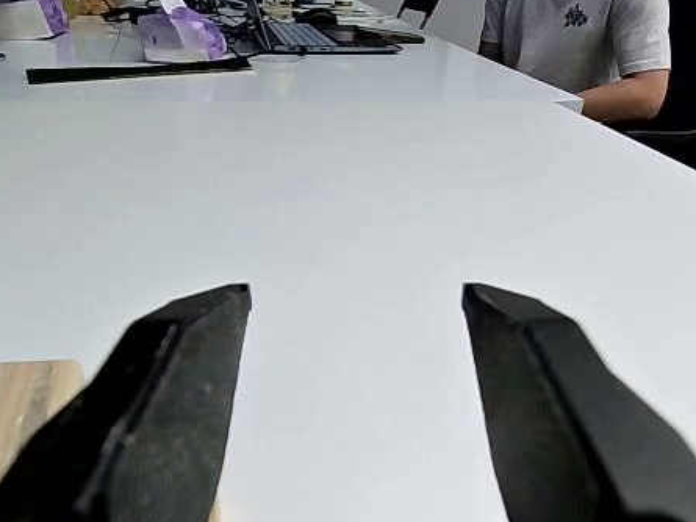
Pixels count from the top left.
### Tell me: the point at 543,397 or the point at 16,355, which is nearer the camera?
point at 543,397

### Less than 14 cm between the lens and the point at 541,238?
no

### Check whether the distance from the camera to the point at 615,299 exceeds 30 cm.
no

### 10 cm — is the point at 194,332 closer than that to the camera?
yes

